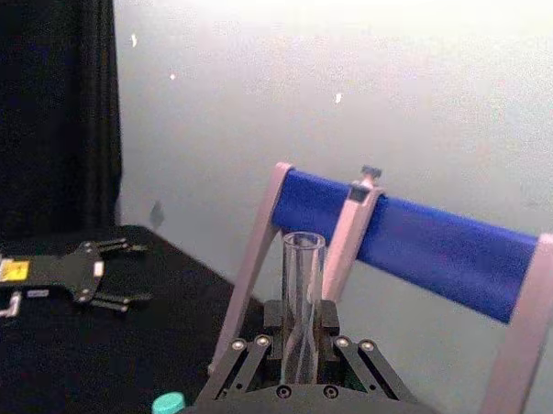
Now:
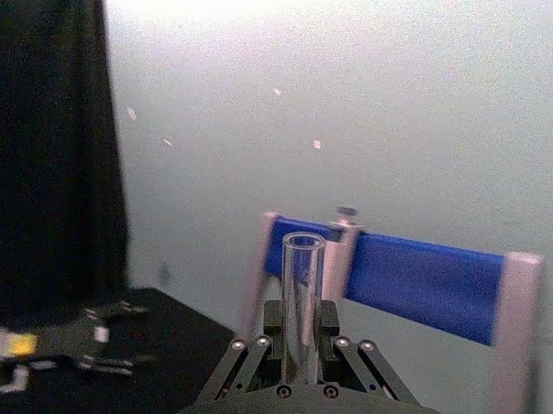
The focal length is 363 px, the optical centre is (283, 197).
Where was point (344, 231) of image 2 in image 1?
[365, 192]
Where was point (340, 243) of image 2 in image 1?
[359, 204]
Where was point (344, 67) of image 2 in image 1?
[380, 14]
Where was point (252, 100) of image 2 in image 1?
[271, 39]
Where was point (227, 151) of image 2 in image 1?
[238, 93]
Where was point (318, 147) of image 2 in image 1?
[340, 100]
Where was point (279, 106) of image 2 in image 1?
[301, 50]
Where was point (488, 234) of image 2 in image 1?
[508, 210]
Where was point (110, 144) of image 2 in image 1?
[108, 71]
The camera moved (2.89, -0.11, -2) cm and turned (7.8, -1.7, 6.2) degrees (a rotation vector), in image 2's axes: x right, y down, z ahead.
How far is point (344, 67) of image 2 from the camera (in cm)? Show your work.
Match in image 1: (380, 14)
Lens distortion: small
Corrected for the turn = (380, 14) rotated by (-7.8, 1.7, -6.2) degrees = (369, 62)
Parallax in x = 369 - 344 = 25 px
Pixels from centre = 369 - 283 = 86 px
Depth = (focal length * move right - pixels from centre * move ahead) / parallax = (363 * 2.89 - 86 * (-2)) / 25 = (1049.07 - (-172)) / 25 = 1221.07 / 25 = 48.8 cm
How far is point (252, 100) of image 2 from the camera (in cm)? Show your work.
Match in image 1: (271, 39)
Lens distortion: small
Corrected for the turn = (271, 39) rotated by (-7.8, 1.7, -6.2) degrees = (269, 96)
Parallax in x = 269 - 252 = 17 px
Pixels from centre = 269 - 283 = -14 px
Depth = (focal length * move right - pixels from centre * move ahead) / parallax = (363 * 2.89 - (-14) * (-2)) / 17 = (1049.07 - 28) / 17 = 1021.07 / 17 = 60.1 cm
